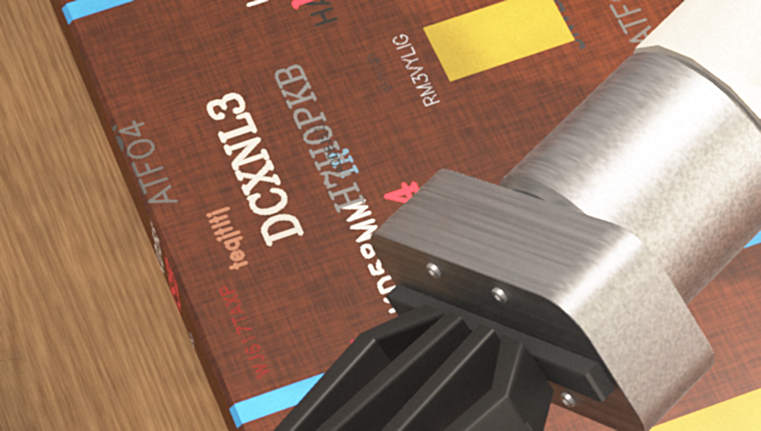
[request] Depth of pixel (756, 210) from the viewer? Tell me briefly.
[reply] Maybe 34 in.
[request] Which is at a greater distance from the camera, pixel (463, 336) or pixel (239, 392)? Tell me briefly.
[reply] Pixel (239, 392).
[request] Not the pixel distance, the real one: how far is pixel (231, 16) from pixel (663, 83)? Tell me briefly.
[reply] My estimate is 11 in.
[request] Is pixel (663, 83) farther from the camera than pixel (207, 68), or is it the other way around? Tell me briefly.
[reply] Pixel (207, 68) is the farther one.
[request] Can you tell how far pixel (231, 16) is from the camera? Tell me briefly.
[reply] Looks like 44 in.
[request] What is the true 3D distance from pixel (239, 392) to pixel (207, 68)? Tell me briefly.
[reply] It comes to 6 in.
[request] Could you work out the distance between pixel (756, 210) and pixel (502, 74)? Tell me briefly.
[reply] They're about 10 in apart.
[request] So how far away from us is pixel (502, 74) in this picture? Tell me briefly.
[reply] I'd estimate 43 in.
